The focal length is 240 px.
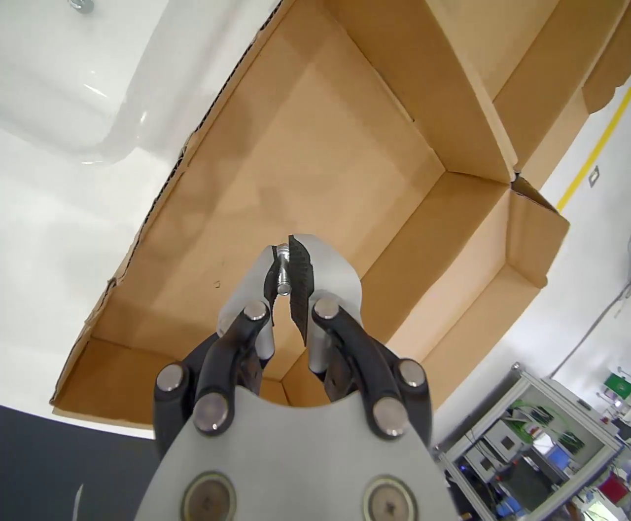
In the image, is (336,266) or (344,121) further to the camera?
(344,121)

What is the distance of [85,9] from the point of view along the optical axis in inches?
4.91

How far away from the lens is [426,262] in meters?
0.220

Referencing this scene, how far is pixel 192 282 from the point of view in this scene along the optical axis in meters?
0.206

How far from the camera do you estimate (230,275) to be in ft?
0.706

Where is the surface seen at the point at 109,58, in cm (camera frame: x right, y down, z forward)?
(-12.4, -12.1, 13.9)

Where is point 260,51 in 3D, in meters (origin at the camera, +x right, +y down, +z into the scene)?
(-0.031, -0.137, 0.158)

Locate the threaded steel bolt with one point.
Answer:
[281, 277]

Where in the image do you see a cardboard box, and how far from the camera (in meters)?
(315, 147), 0.196 meters

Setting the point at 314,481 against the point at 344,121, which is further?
the point at 344,121

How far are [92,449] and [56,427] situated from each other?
0.055 m

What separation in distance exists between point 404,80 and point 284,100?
9.2 cm

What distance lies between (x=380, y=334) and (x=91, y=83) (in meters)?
0.289

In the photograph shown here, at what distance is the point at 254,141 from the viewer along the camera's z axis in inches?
7.07

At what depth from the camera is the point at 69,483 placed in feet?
0.869

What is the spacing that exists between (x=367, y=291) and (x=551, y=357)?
11.643ft

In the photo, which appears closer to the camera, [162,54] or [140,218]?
[162,54]

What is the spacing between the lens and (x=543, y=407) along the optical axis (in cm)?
186.4

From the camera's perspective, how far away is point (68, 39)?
0.128 metres
